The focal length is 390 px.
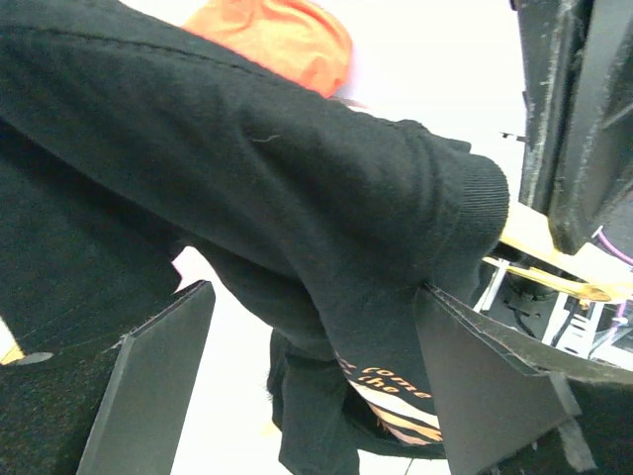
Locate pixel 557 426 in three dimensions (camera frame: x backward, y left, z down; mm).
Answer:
(-62, -39, 30)

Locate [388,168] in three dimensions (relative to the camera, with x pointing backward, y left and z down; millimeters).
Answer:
(-104, -19, -20)

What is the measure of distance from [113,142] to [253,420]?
493 mm

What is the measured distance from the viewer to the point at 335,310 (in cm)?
14.5

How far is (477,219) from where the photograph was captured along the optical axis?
111 millimetres

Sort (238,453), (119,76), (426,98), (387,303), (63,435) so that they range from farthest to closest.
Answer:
(426,98) > (238,453) > (387,303) > (119,76) > (63,435)

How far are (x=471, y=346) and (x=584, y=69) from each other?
7.7 centimetres

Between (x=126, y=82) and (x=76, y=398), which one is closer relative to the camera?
(x=76, y=398)

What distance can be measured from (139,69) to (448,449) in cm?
13.5

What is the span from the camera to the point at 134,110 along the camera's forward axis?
0.337 ft

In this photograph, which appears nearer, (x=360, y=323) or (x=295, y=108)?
(x=295, y=108)

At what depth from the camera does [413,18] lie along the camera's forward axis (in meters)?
0.651

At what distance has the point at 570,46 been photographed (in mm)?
100

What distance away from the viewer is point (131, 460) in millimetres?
88

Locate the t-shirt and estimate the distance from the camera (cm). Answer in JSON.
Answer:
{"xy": [297, 168], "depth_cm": 10.7}

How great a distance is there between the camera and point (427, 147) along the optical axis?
0.362ft

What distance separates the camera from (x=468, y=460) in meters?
0.098

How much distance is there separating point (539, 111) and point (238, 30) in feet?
2.238
